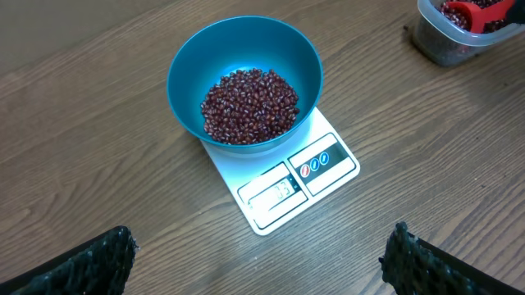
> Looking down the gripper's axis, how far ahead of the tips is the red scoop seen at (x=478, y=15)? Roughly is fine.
31 cm.
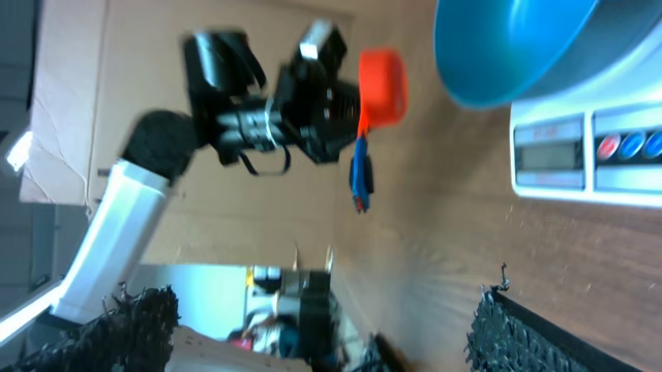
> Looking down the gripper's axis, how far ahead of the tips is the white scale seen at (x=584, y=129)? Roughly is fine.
16 cm.
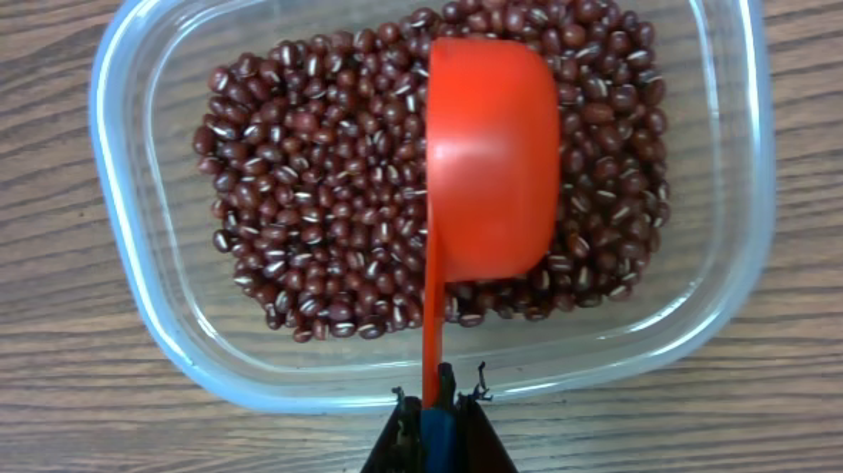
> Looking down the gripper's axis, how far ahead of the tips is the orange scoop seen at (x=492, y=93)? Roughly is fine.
3 cm.
